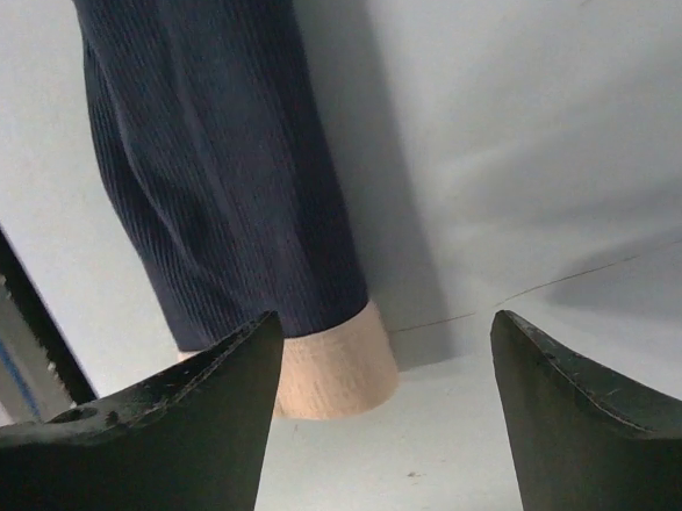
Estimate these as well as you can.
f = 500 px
Question: Based on this photo, what's the distance between the point at [559, 498] and the point at [191, 365], in centimetres? Round it.
Answer: 7 cm

Question: Depth estimate for the point at [543, 273], please. (Unit: centimetres) Round it.
Answer: 15 cm

Question: Is the point at [677, 383] or the point at [181, 367] the nearer one?
Answer: the point at [181, 367]

Question: Which is closer to where the photo was taken from, the point at [181, 45] or the point at [559, 498]?
Answer: the point at [559, 498]

Question: From where this photo was taken, how far away is the point at [45, 42], in centimetres? Round it.
Answer: 23 cm

Question: Along the viewing direction, how far away is the point at [191, 365], in centimetres? Round it.
Answer: 10 cm

Question: Can you measure the point at [45, 42] to the point at [181, 367], in centimetres? Round it.
Answer: 20 cm

